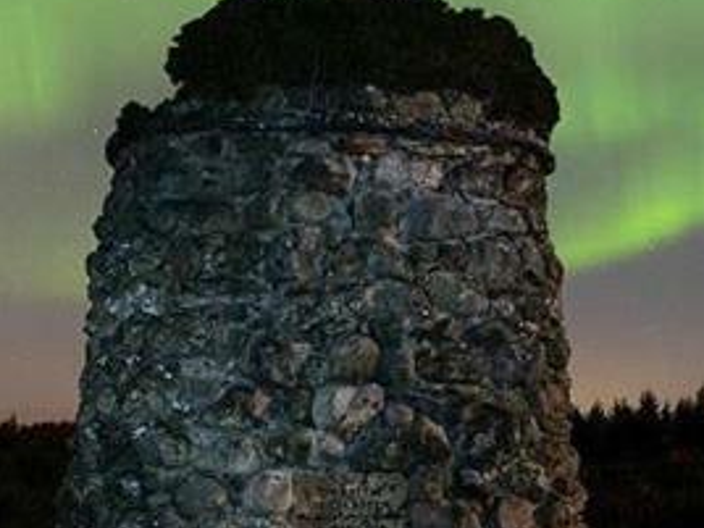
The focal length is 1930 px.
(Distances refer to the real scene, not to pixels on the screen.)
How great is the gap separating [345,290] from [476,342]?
134 centimetres

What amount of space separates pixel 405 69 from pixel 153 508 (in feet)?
14.5

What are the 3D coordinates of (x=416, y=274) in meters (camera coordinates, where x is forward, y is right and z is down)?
(16.98, 0.57, 0.09)

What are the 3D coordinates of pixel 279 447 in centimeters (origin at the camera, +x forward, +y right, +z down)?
(1650, -61, 155)

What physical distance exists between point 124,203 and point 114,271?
66 centimetres

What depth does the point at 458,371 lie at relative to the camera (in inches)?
671

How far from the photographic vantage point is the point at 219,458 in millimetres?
16560

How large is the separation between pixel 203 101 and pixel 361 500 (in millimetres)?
3806

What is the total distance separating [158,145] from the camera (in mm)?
17519

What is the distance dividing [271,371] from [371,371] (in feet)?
2.81

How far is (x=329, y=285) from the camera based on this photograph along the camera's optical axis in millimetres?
16716

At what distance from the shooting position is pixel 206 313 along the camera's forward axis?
55.2 ft

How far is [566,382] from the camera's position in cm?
1848

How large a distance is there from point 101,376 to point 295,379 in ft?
6.44

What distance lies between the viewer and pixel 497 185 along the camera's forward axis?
694 inches

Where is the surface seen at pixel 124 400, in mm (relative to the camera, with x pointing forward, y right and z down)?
(17110, -1984, 1189)

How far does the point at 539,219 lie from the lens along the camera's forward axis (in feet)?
59.6

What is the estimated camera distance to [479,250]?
56.9ft
